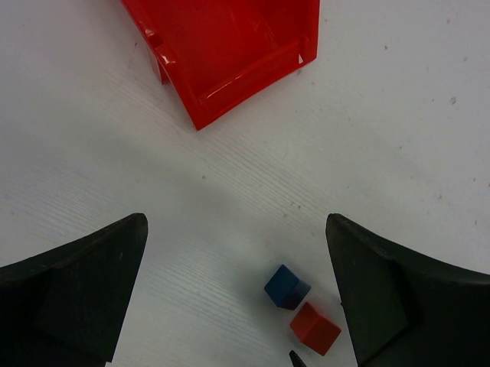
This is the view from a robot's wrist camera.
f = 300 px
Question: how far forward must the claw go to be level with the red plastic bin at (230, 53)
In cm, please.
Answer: around 17.7 centimetres

